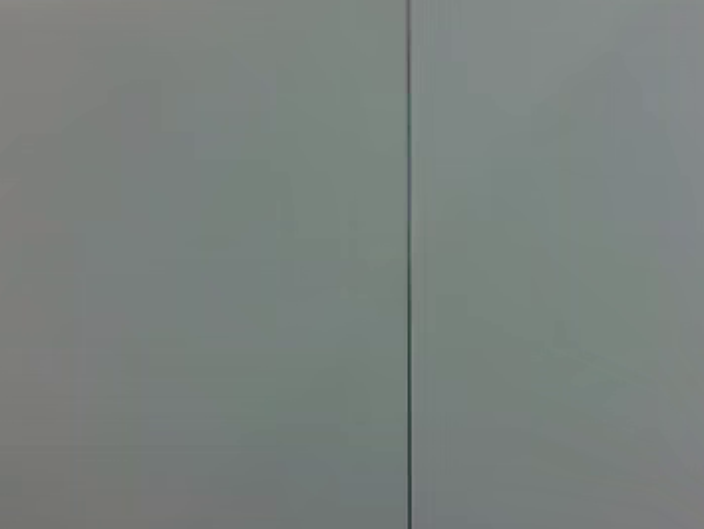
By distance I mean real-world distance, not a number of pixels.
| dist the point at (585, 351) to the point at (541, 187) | 128 mm. |
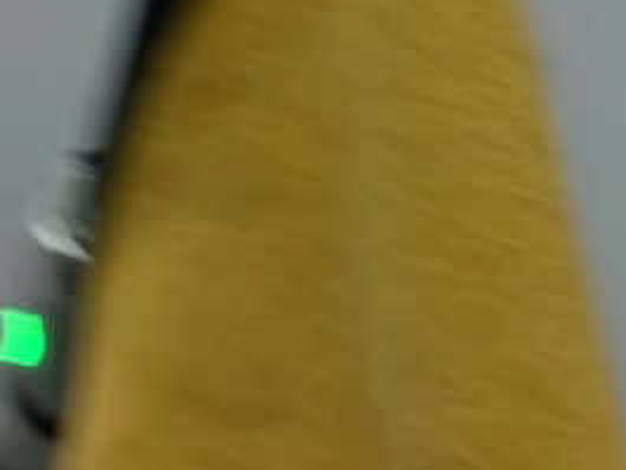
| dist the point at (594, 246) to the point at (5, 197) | 308 mm. |
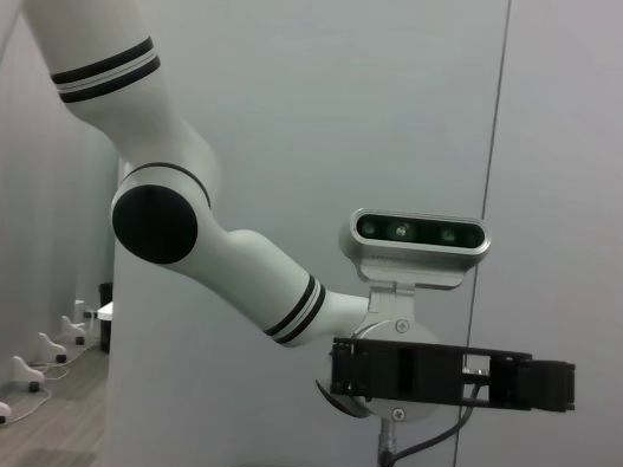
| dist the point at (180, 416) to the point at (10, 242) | 2709 mm. |
